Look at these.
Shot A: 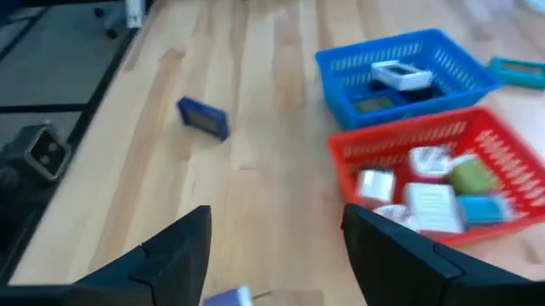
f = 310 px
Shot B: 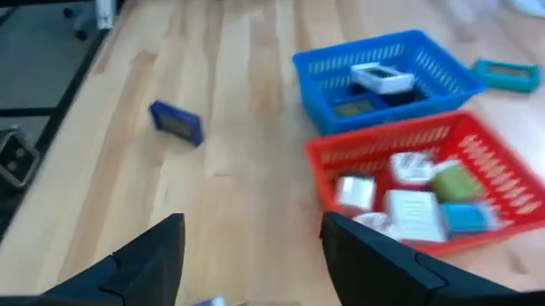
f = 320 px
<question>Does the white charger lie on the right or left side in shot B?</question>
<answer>right</answer>
